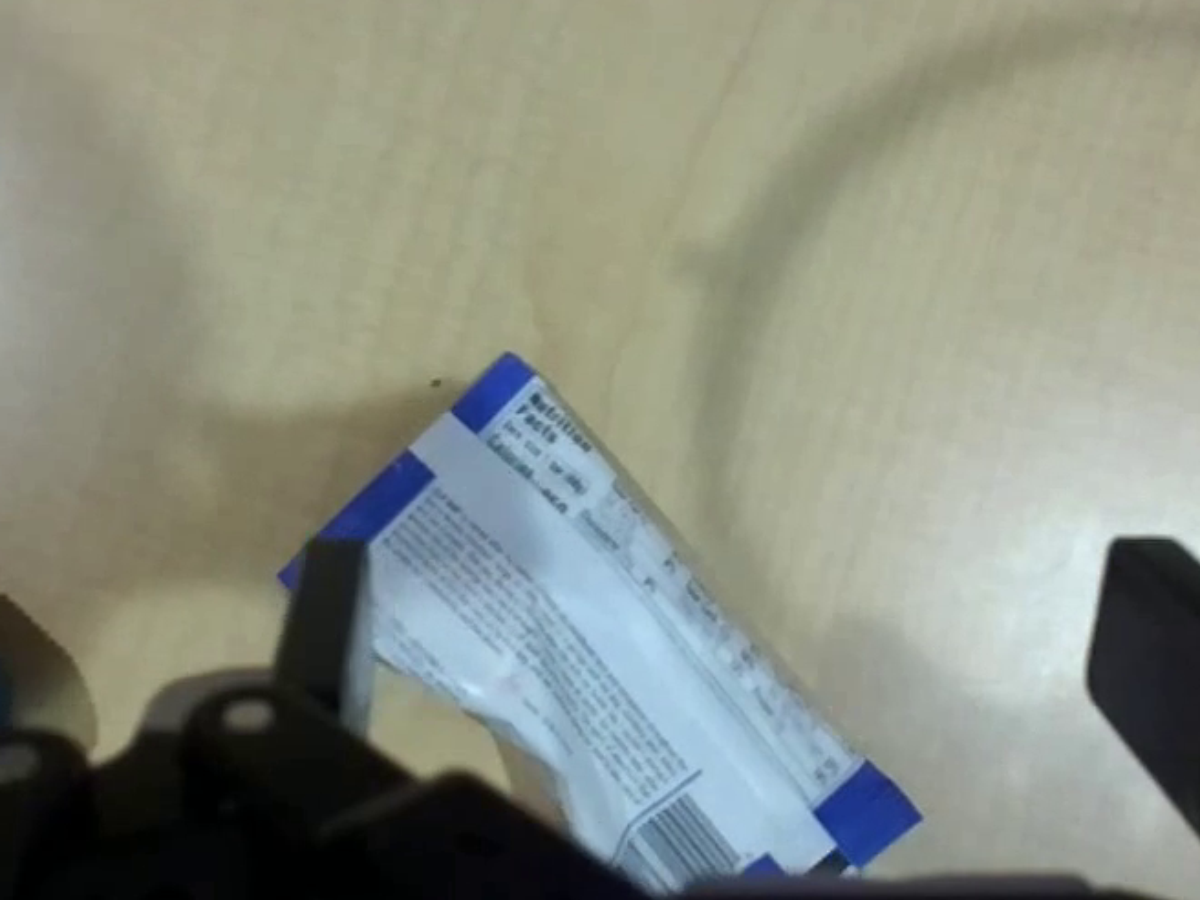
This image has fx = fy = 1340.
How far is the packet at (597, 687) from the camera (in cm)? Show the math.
Physical size ≈ 5.3 cm
Edges: (525, 750), (708, 591)
Size in the image = sqrt((708 - 525)^2 + (750 - 591)^2) = 242 px
Distance from the camera = focal length * physical size / size in the image = 1340 * 5.3 / 242 = 29.3 cm
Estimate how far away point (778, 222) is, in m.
0.302
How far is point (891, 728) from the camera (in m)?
0.304
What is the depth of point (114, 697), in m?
0.305
